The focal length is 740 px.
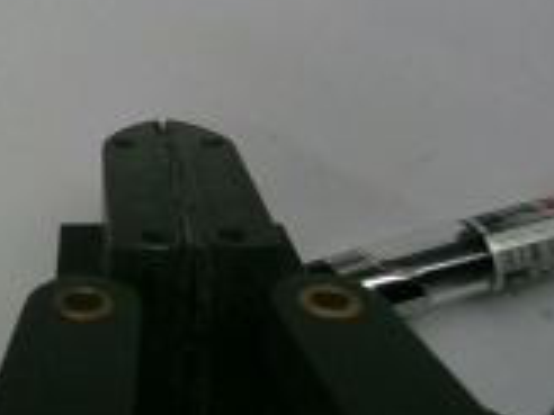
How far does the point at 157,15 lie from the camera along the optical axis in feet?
0.484

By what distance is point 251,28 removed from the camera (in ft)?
0.487

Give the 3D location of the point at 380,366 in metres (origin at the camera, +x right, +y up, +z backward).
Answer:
(0.008, -0.013, -0.066)

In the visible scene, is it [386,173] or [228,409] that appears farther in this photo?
[386,173]

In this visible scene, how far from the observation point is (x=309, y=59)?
0.480ft

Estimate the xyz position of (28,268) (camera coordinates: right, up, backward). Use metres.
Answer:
(-0.042, -0.011, -0.122)

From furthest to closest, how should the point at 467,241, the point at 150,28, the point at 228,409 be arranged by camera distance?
the point at 150,28, the point at 467,241, the point at 228,409

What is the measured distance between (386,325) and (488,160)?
0.077 metres

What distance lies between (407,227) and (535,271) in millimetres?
20

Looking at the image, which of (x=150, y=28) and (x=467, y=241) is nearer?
(x=467, y=241)

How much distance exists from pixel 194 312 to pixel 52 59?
0.084 meters

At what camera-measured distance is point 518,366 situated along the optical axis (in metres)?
0.126

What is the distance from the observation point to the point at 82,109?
136 mm

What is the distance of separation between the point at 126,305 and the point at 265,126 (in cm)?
7.5

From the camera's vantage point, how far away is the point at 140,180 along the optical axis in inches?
3.39

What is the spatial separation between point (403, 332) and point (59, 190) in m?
0.078

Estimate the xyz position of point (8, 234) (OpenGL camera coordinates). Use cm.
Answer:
(-4.7, -0.5, -12.4)

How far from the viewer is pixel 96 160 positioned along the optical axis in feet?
0.433

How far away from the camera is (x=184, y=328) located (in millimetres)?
76

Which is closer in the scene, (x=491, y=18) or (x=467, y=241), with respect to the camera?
(x=467, y=241)

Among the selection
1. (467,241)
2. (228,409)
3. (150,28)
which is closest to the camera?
(228,409)

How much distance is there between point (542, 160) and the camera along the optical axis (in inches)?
5.59
